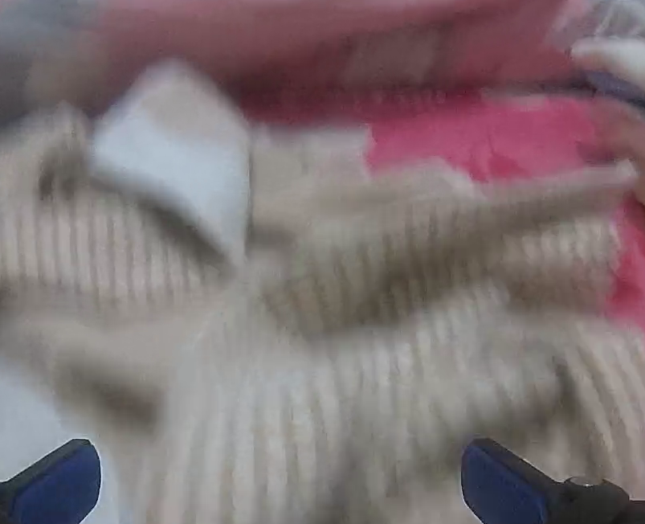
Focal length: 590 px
The z-distance from the camera to the spot at pixel (23, 312) is 34.7 cm.
The distance between the lens and the spot at pixel (512, 54) is 65.0 cm.
The camera sees the spot at pixel (539, 57) at a depth of 65.1 cm.
The camera sees the spot at pixel (605, 147) at a depth of 55.5 cm.
The estimated depth of the spot at pixel (378, 54) from the camera is 65.5 cm.
The spot at pixel (531, 1) lies at roughly 60.4 cm from the camera.
